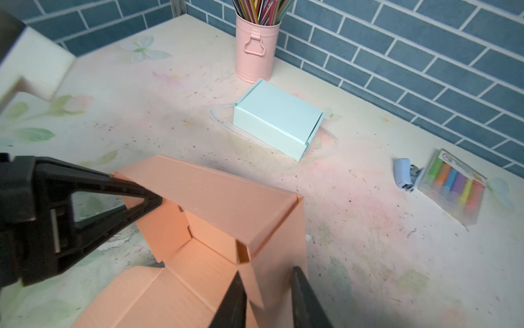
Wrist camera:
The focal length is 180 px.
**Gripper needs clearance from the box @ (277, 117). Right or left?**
Left

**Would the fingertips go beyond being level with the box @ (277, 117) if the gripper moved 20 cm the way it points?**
No

